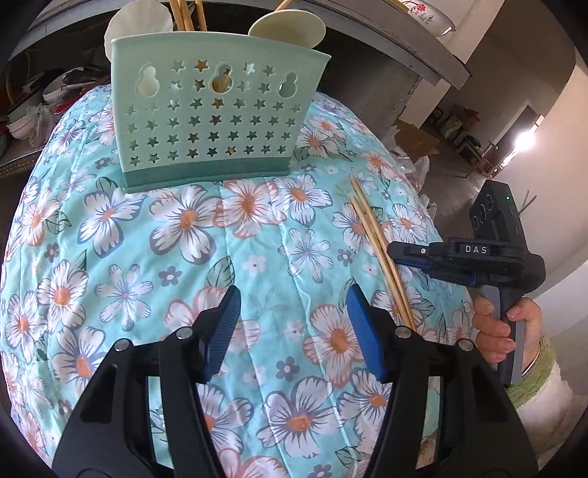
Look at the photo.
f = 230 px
Estimate the distance from the camera to pixel (x=394, y=341).
Answer:
6.9 centimeters
Depth-wise, pixel (x=142, y=312) or pixel (x=322, y=106): which comes first?
Answer:
pixel (x=142, y=312)
Figure out whether pixel (x=230, y=193) or pixel (x=262, y=91) is nearer the camera.
Answer:
pixel (x=262, y=91)
